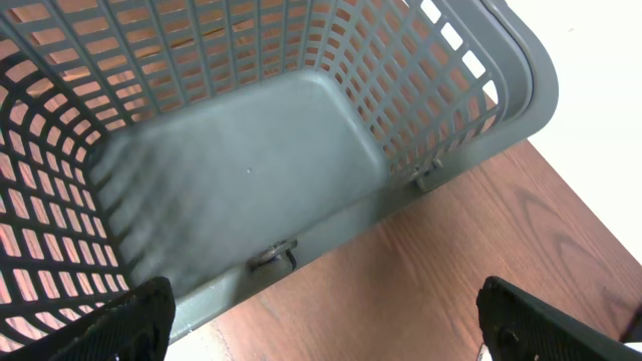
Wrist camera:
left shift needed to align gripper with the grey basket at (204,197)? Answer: yep
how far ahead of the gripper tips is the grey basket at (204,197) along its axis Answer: 29.0cm
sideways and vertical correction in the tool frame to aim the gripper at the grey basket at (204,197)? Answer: 15.0cm left, 12.7cm down
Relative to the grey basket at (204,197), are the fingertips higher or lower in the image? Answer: lower
